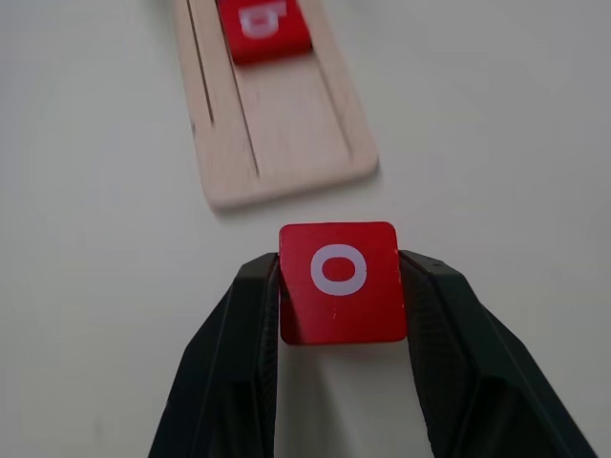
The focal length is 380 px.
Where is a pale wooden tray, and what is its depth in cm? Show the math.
Pixel: (279, 126)
Endpoints: (188, 106), (348, 77)
Size in pixels = √((348 − 188)² + (106 − 77)²) = 163 px
Physical size ≈ 6.2 cm
Distance from the camera = focal length × physical size ÷ size in pixels = 380 × 6.2 ÷ 163 = 14.5 cm
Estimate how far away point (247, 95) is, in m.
0.144
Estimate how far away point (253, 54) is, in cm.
14.7
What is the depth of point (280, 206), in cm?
13.7
